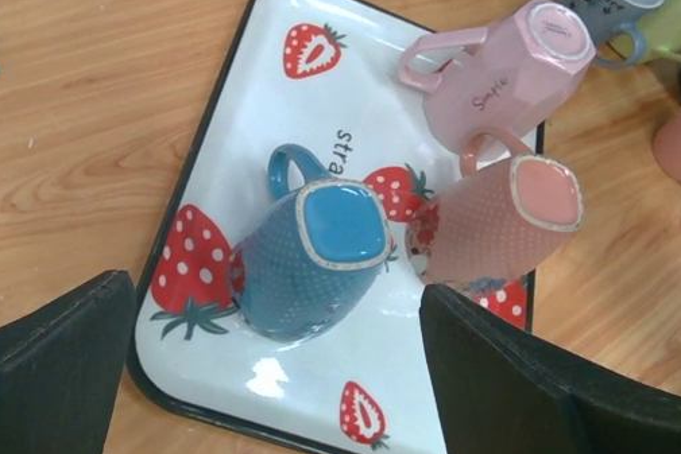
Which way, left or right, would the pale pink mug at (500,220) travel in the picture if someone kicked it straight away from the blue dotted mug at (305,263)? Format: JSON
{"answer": "right"}
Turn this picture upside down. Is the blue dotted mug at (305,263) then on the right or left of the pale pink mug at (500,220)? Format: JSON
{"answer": "right"}
